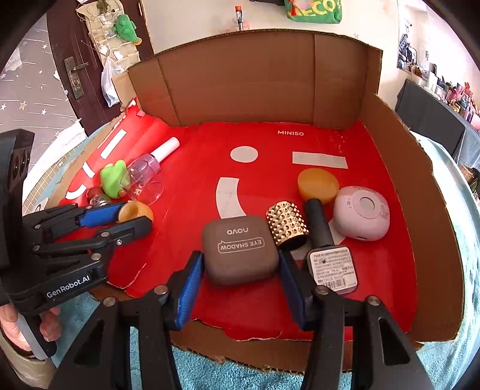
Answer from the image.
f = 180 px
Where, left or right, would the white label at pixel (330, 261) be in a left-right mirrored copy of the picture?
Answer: left
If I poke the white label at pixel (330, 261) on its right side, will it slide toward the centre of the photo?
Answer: yes
